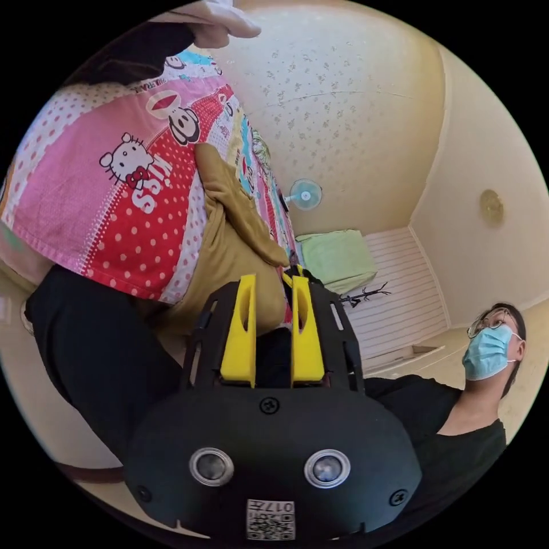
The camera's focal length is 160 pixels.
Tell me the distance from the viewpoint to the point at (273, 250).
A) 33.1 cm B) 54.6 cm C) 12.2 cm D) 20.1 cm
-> B
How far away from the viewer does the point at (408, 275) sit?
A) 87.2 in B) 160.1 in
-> A
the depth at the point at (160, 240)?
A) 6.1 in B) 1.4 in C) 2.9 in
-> A
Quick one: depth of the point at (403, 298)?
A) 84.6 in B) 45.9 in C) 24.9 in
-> A
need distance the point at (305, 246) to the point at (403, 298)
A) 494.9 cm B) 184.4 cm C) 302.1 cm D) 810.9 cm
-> B
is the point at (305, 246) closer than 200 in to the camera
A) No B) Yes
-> B
